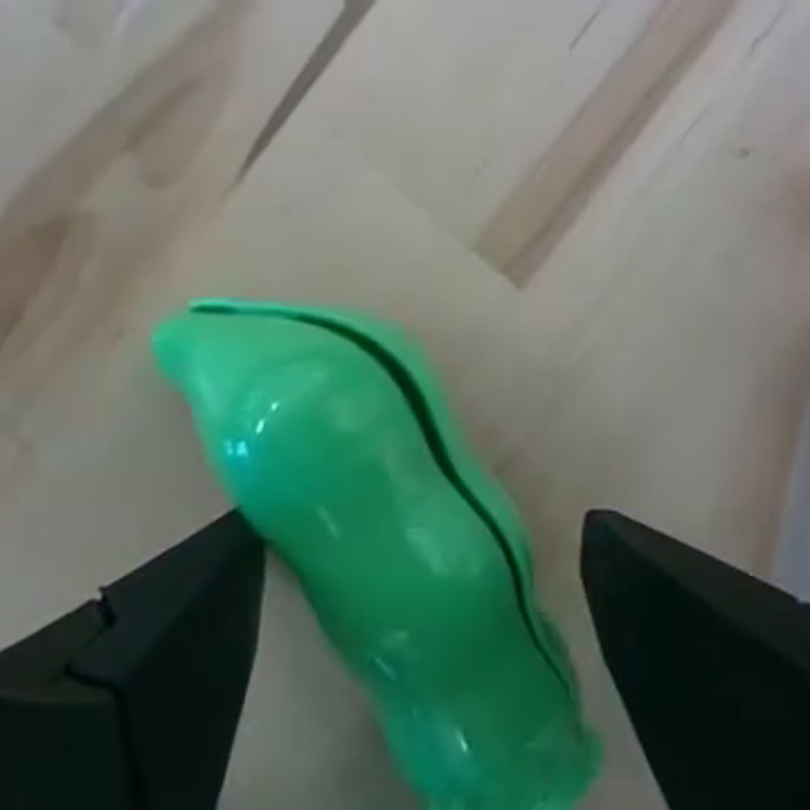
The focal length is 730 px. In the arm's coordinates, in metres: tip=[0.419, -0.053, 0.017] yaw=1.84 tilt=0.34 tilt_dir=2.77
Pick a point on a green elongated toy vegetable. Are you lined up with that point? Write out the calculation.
Green elongated toy vegetable: at (365, 493)
Spot straight below the gripper: (427, 539)
Offset right in the image ≈ -0.011 m
Offset up in the image ≈ 0.009 m
Image right, in the arm's axes = (cos(yaw), sin(yaw)) = (cos(1.84), sin(1.84)) = (-0.266, 0.964)
Image up, in the arm's axes = (-sin(yaw), cos(yaw)) = (-0.964, -0.266)
Move = offset right × image right + offset up × image up = -0.011 × (-0.266, 0.964) + 0.009 × (-0.964, -0.266) = (-0.006, -0.013) m
Goal = tip + move = (0.419, -0.053) + (-0.006, -0.013) = (0.413, -0.066) m
Distance to move = √((-0.006)² + (-0.013)²) = 0.014 m
Lined up (within 0.02 m)? 0.014 < 0.02, so yes
